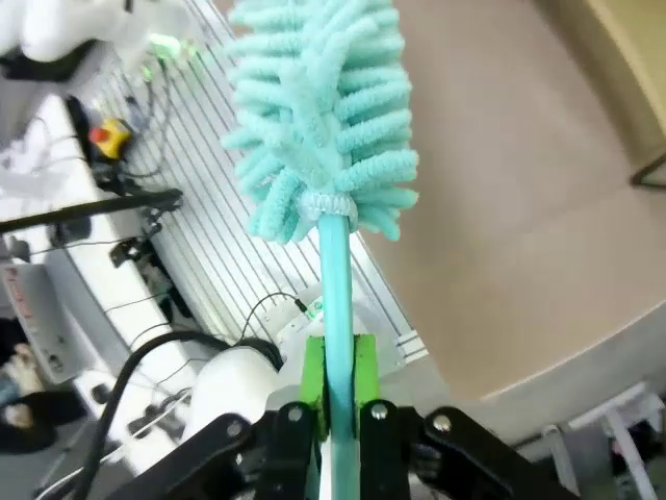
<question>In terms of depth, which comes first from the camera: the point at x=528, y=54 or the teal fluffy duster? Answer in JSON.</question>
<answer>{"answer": "teal fluffy duster"}</answer>
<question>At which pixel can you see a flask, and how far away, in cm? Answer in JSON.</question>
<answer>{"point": null, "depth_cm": null}</answer>
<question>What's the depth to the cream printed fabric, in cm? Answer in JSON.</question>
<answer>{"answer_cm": null}</answer>
